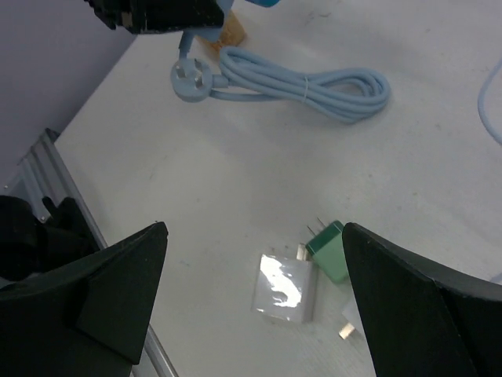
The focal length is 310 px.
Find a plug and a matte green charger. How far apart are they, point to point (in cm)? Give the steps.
Plug: at (190, 74), depth ~ 27.3 cm
Matte green charger: at (325, 247), depth ~ 28.0 cm
Difference in the image plane ~ 19.6 cm
Depth difference = 28.0 - 27.3 = 0.7 cm
Straight-line distance = sqrt(difference in the image plane**2 + depth difference**2) = sqrt(19.6**2 + 0.7**2) = 19.6 cm
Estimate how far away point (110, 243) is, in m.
0.440
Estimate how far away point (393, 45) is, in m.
0.336
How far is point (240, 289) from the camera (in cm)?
33.3
